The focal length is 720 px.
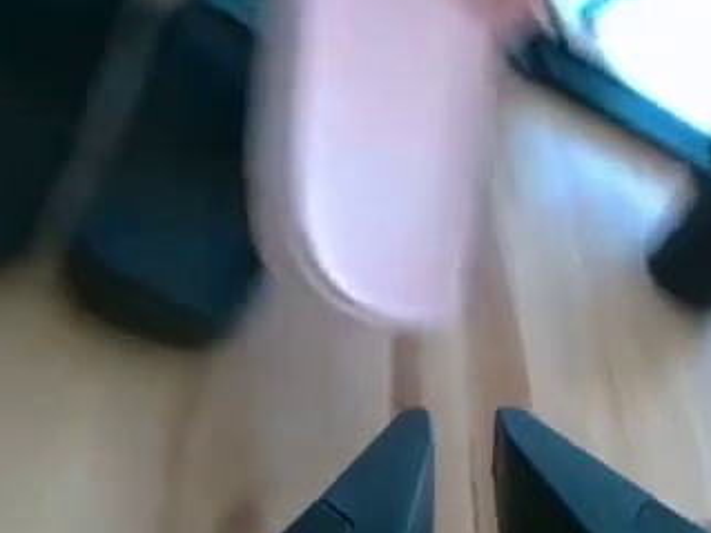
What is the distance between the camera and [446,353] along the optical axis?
1.249 feet

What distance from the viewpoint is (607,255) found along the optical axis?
0.526m

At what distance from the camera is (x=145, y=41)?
38.0 cm

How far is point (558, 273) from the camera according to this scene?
0.480 metres

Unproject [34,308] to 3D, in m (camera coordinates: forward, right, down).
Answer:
(0.285, -0.123, 0.017)

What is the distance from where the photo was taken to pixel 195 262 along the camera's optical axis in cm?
30.5

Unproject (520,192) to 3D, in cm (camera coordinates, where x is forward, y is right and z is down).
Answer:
(51.8, 11.9, -5.2)

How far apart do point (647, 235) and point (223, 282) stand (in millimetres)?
400

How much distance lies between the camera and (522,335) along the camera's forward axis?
42.1cm

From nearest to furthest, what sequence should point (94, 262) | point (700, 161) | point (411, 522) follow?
point (411, 522) < point (94, 262) < point (700, 161)

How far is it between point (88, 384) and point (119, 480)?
0.131 feet

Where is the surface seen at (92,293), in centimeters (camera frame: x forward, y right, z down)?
(29.0, -10.3, 1.1)

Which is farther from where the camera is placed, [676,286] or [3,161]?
[676,286]

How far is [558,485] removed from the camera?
0.076 meters

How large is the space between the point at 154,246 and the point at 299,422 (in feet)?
0.312

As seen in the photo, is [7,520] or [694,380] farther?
[694,380]

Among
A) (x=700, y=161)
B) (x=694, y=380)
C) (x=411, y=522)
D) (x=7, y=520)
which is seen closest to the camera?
(x=411, y=522)

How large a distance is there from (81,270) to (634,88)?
59.4 centimetres

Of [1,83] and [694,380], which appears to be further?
[694,380]

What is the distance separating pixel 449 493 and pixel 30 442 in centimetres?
17.6

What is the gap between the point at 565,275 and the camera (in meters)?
0.483

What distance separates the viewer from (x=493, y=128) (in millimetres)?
557

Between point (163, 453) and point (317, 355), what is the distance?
9.0 centimetres
